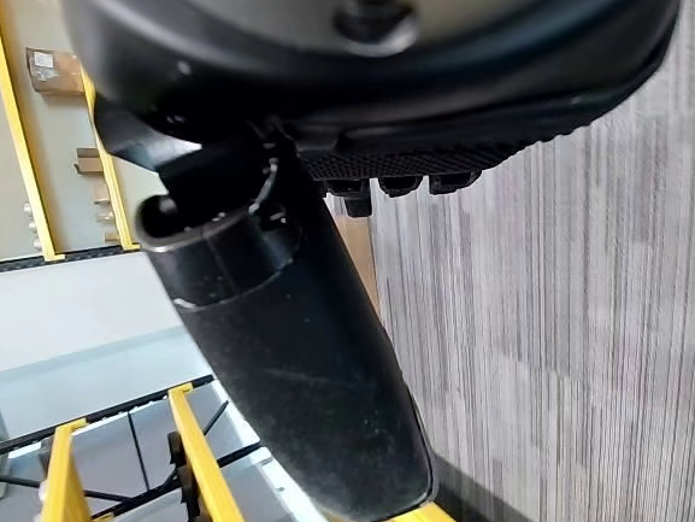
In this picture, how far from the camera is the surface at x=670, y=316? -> 54.2 centimetres.
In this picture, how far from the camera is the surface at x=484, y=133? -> 6.5 centimetres.
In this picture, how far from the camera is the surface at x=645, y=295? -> 56.7 centimetres.
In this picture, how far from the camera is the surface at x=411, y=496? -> 10.0 centimetres.
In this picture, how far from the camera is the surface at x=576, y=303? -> 66.1 centimetres.
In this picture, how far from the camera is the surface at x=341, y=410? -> 8.7 centimetres.
